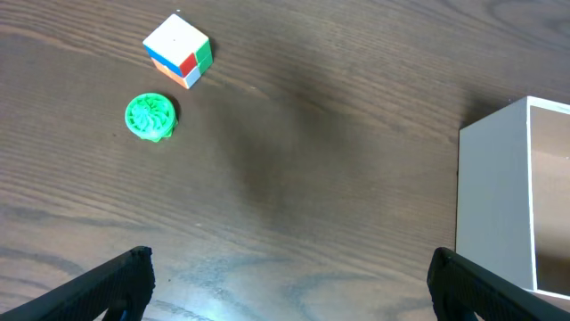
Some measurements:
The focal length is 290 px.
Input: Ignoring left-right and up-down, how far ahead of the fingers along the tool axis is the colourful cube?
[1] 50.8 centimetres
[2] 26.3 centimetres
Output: 2
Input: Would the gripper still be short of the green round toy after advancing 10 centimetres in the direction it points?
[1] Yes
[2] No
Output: 1
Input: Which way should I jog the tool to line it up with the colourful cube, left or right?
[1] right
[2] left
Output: 2
